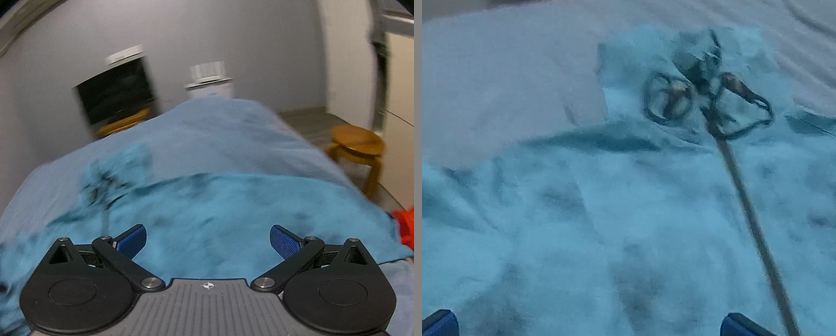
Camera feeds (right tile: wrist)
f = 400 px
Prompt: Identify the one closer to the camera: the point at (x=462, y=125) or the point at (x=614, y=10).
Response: The point at (x=462, y=125).

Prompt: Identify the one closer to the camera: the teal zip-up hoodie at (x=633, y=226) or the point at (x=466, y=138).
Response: The teal zip-up hoodie at (x=633, y=226).

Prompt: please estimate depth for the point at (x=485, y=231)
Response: 36.6 cm.

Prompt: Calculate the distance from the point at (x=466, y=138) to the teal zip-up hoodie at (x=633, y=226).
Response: 31.7 cm.

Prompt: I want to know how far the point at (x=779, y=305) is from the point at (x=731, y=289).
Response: 5.3 cm.

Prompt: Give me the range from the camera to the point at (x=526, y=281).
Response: 32.2 cm.

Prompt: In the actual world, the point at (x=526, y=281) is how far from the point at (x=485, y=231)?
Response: 7.6 cm.

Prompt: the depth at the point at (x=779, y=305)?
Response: 36.0 cm.

